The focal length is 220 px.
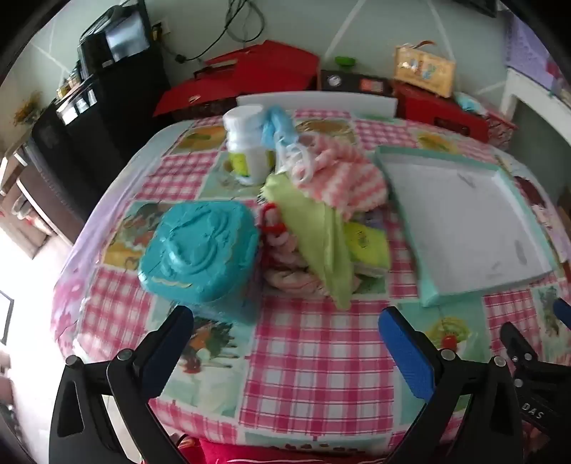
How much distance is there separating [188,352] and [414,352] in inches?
7.14

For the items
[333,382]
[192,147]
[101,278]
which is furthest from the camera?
[192,147]

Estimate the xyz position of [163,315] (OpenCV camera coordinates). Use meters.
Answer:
(-0.126, 0.072, 0.193)

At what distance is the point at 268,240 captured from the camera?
0.554ft

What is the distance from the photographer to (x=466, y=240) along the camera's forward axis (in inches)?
7.96

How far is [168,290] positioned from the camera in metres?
0.12

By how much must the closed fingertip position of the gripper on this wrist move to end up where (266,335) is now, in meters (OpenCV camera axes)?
(-0.015, 0.043, 0.047)

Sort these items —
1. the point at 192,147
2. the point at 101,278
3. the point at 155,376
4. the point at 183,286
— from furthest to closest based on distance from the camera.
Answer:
the point at 192,147, the point at 101,278, the point at 183,286, the point at 155,376

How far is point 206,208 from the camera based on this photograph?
150 mm

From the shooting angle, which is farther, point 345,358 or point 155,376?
point 345,358

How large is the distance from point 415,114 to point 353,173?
462mm

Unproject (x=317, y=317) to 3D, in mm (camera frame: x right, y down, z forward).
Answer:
(28, 63, 183)

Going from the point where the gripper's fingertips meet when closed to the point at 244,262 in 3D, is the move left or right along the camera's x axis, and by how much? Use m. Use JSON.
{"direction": "left", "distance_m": 0.024}

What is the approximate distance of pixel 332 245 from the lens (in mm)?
157

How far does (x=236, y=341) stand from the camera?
0.18m

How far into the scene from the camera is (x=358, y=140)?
336 mm

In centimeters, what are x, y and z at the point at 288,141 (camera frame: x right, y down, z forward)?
(0.4, -10.3, 19.9)

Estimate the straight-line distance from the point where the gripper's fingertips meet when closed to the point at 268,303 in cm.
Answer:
7.0

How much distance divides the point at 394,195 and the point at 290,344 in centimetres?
19.0

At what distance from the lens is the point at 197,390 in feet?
0.48

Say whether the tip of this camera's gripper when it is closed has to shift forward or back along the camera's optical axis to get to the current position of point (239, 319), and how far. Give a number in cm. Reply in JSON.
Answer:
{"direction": "forward", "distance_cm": 3.2}

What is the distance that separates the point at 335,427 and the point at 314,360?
61mm

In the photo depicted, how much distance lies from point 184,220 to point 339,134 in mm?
326

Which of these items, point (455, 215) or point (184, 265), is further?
point (455, 215)

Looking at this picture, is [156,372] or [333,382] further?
[333,382]

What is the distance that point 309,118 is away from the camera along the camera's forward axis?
392 millimetres

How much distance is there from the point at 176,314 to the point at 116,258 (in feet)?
0.76
